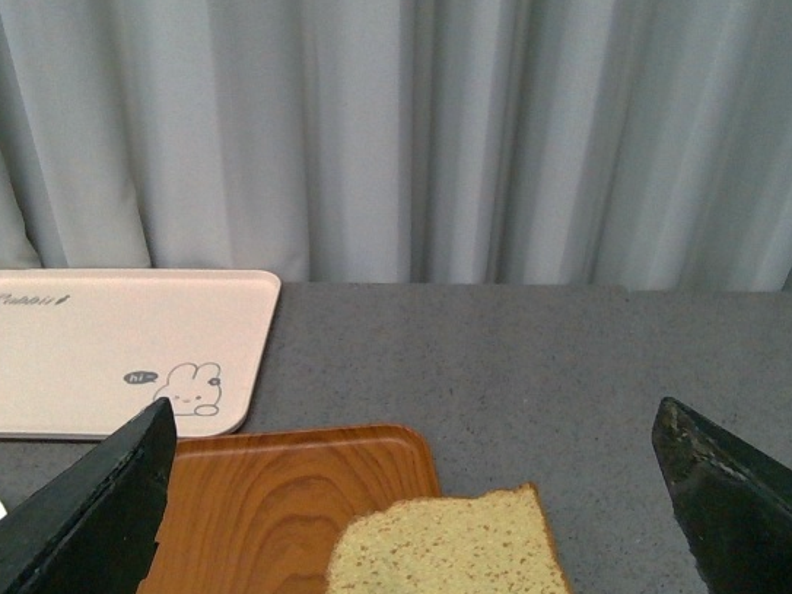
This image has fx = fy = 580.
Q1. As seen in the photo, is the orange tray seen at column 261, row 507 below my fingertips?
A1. yes

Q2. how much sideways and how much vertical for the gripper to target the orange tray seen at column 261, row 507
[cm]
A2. left 7.7 / down 28.5

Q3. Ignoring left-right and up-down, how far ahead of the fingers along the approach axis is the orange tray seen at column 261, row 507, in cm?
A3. 20.8

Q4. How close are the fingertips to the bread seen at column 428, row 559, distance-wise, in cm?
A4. 29.7

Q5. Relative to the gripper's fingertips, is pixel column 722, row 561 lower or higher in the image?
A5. lower

